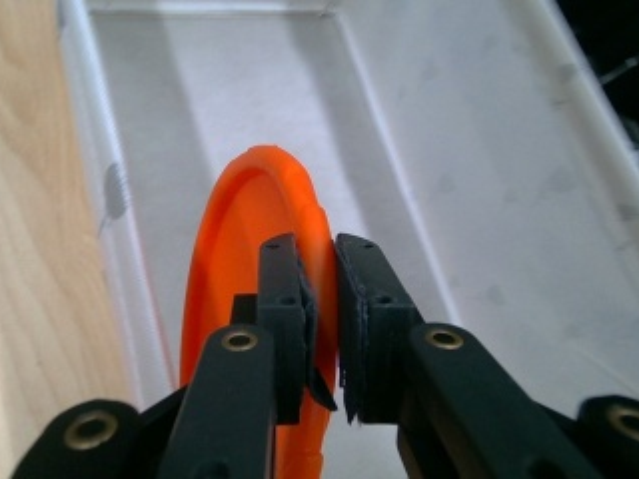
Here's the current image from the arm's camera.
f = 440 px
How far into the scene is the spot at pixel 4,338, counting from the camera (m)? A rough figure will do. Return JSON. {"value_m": 0.27}
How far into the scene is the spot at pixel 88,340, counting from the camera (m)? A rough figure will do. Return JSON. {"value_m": 0.28}
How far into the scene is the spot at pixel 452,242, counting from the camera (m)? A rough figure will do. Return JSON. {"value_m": 0.39}
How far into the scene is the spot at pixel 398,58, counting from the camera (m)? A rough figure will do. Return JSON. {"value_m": 0.40}
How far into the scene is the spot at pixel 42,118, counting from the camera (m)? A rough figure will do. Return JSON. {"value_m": 0.32}
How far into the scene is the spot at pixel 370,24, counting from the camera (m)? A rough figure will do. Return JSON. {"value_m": 0.43}
